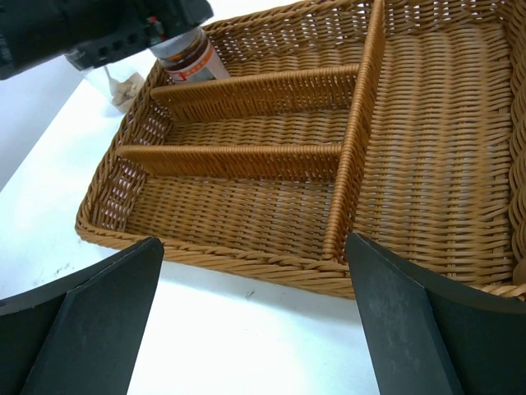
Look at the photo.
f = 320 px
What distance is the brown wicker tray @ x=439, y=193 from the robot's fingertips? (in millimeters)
172 mm

